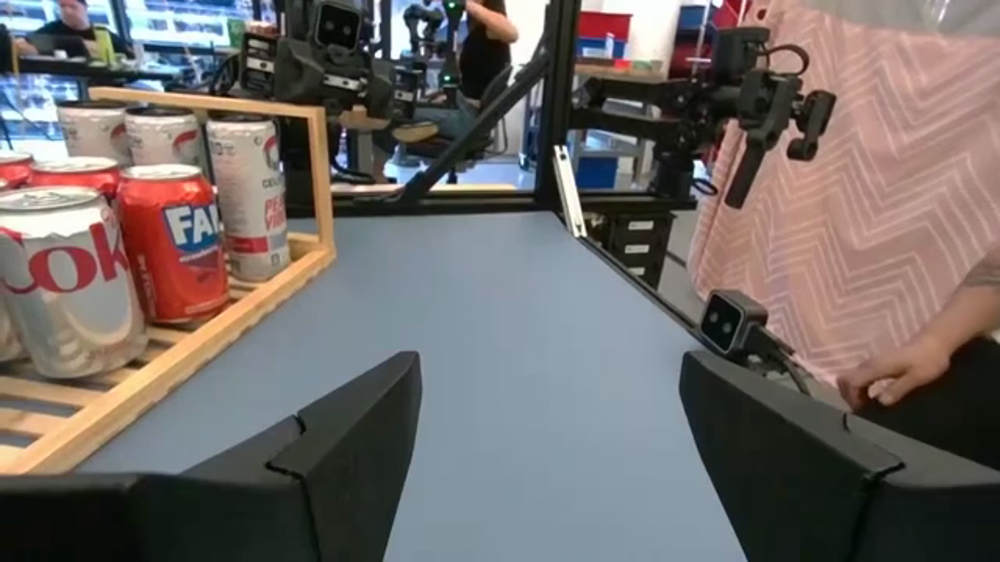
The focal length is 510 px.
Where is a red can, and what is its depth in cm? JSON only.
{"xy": [167, 211], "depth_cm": 36.8}
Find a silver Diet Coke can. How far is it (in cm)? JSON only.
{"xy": [91, 119], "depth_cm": 43.6}
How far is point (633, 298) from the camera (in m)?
0.530
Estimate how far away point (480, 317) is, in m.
0.471
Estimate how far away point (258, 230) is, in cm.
47.1
